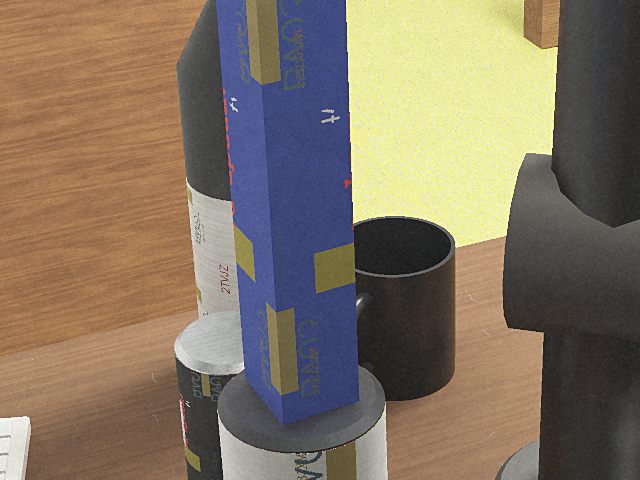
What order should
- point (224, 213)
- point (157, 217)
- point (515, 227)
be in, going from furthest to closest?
point (157, 217) > point (224, 213) > point (515, 227)

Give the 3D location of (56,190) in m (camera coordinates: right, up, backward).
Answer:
(-0.401, 0.075, -2.327)

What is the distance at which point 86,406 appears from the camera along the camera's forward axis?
1.055m

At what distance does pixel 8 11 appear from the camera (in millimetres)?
2173

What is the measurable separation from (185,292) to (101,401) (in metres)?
1.440

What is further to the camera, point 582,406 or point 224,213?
point 224,213

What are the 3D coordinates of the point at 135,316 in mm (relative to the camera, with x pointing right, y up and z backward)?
(-300, -124, -2481)

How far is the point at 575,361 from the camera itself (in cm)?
82.1

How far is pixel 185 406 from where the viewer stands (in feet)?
2.959

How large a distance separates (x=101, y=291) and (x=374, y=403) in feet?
5.946

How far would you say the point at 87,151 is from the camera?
2.318 meters

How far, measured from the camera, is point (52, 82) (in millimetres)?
2246

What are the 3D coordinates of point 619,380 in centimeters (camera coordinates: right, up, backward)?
(16.0, -7.5, -81.7)

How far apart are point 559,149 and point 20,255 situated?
1.675 meters

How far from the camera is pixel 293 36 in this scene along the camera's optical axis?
0.570 m

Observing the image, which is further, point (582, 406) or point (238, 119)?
point (582, 406)

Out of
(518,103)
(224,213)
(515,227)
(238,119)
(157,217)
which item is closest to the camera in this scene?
(238,119)

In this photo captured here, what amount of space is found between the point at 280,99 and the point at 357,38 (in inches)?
129.06

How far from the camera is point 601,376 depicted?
81.6 centimetres

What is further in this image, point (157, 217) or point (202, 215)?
point (157, 217)

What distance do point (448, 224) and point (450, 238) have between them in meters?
1.936

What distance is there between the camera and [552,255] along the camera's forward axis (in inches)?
30.76

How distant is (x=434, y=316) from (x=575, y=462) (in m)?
0.197
